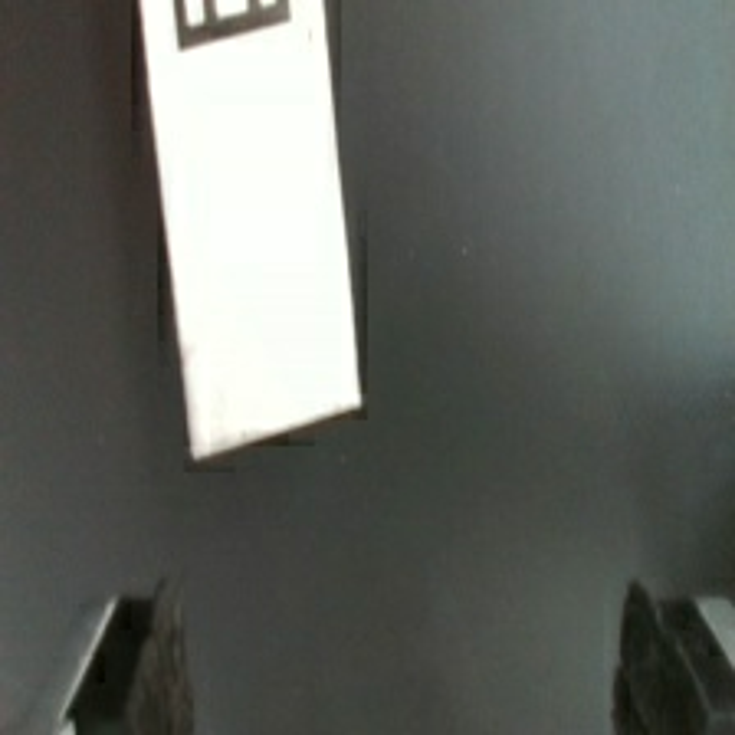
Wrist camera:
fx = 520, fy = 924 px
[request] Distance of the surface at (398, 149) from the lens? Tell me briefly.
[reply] Roughly 12.3 cm.
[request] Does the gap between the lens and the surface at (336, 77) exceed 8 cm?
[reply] yes
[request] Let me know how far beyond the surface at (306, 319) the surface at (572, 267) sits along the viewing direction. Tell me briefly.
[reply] Estimated 3.4 cm.
